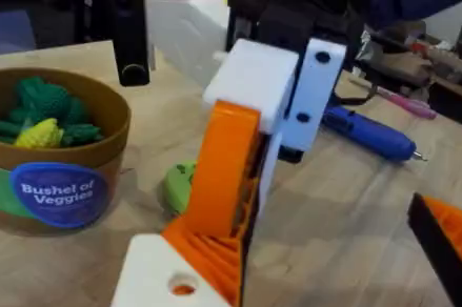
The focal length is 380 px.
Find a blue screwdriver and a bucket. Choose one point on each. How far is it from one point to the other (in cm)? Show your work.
Blue screwdriver: pixel (373, 135), depth ≈ 60.6 cm
Bucket: pixel (37, 158), depth ≈ 27.1 cm
Offset across the image ≈ 36.6 cm
Depth offset = 60.6 - 27.1 = 33.5 cm
Straight-line distance = √(offset across the image² + depth offset²) = √(36.6² + 33.5²) = 49.6 cm
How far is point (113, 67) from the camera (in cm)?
63.1
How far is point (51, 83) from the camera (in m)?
0.363
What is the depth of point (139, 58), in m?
0.293
